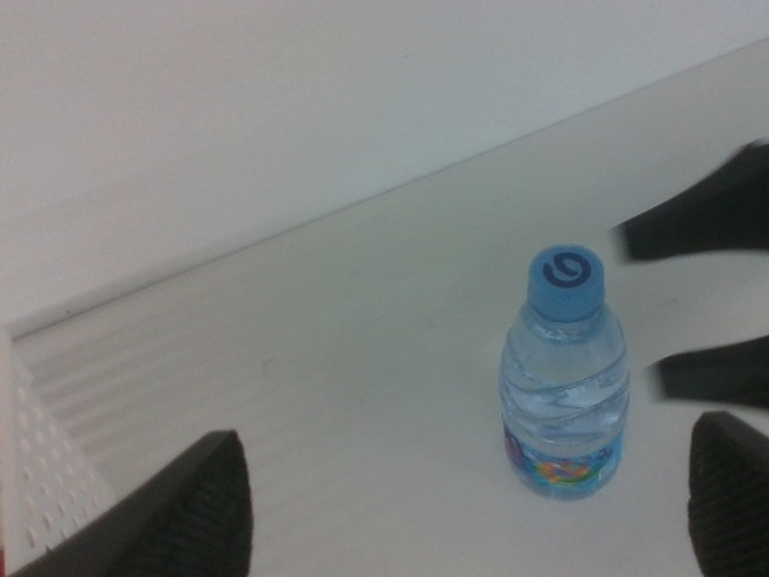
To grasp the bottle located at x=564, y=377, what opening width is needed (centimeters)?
6.1 centimeters
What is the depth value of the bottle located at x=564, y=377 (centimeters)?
33.1 centimeters
